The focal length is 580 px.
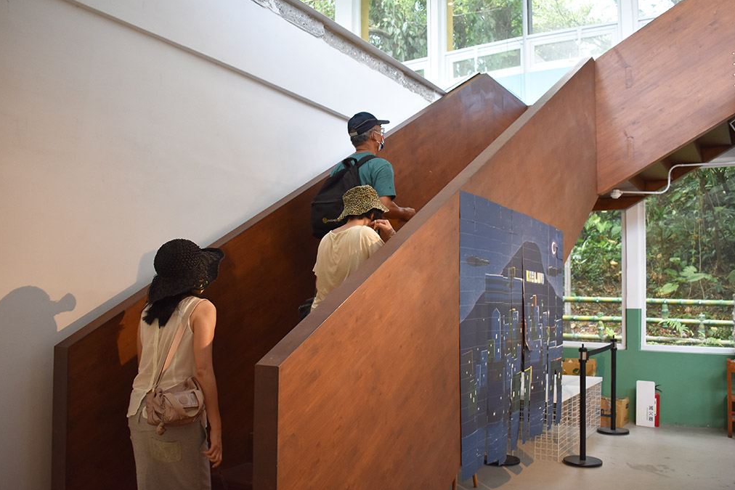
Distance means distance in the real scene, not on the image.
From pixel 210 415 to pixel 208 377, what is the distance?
0.43ft

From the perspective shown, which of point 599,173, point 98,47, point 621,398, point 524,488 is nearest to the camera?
point 98,47

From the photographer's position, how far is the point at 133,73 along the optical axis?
299 centimetres

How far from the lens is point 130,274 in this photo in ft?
9.20

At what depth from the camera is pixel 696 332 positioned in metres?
7.05

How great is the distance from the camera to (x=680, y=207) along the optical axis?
24.0 ft

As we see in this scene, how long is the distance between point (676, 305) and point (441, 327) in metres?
5.89

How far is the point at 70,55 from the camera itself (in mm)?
2690

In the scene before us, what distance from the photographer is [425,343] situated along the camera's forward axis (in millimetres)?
2390

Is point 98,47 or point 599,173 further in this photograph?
point 599,173

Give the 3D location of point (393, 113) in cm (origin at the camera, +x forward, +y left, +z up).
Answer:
(527, -23, 120)

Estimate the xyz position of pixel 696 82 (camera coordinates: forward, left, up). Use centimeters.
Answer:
(456, -259, 128)

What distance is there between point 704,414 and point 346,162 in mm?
5971

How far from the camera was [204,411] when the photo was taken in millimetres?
2006

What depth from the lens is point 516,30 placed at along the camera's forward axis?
7.02 m

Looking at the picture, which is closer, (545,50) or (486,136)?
(486,136)

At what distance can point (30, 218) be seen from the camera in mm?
2438

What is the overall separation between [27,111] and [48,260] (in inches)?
25.4

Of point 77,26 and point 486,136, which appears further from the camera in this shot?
point 486,136

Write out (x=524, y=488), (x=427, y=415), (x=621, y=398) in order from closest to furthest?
(x=427, y=415) → (x=524, y=488) → (x=621, y=398)

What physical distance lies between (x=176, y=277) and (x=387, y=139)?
2.22 metres

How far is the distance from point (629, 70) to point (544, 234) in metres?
2.02

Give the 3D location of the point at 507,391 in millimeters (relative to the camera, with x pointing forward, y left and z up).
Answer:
(3182, -768, -806)
